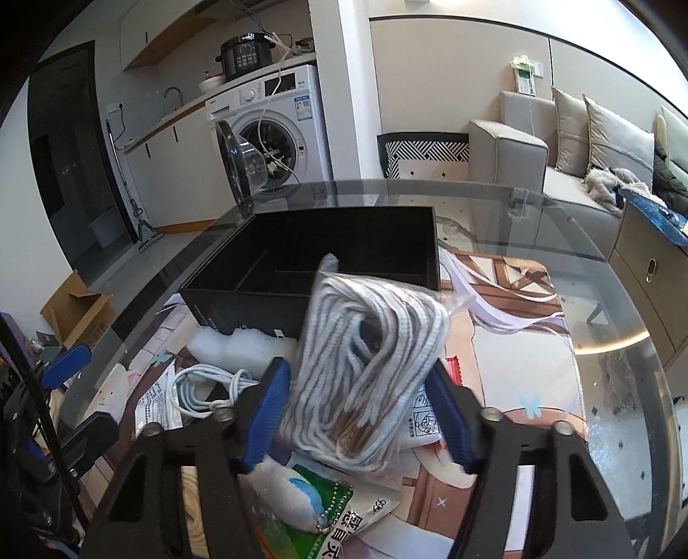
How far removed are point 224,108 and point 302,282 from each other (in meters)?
1.24

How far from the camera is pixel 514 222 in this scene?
13.83 inches

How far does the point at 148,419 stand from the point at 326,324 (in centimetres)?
17.3

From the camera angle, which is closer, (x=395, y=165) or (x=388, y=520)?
(x=388, y=520)

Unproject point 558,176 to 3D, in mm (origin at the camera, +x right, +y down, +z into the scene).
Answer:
(917, -554, 840)

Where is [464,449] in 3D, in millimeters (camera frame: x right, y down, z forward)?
(31, 44, 63)

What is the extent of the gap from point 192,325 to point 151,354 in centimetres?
6.0

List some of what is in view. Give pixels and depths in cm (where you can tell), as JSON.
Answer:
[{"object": "green sachet", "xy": [339, 497], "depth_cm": 11.0}, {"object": "open black box", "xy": [326, 254]}]

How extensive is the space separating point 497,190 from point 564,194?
54.6 centimetres

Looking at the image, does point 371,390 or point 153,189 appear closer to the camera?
point 371,390

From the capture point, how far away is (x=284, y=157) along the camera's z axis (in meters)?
1.05

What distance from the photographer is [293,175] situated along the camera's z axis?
110.1 cm

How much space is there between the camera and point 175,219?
1.64 m

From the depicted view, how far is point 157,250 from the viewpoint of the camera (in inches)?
62.05

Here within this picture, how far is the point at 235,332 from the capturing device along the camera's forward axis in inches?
6.69

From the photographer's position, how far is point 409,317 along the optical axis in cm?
9.8

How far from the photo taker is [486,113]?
107.7 cm

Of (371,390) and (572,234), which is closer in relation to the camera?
(371,390)
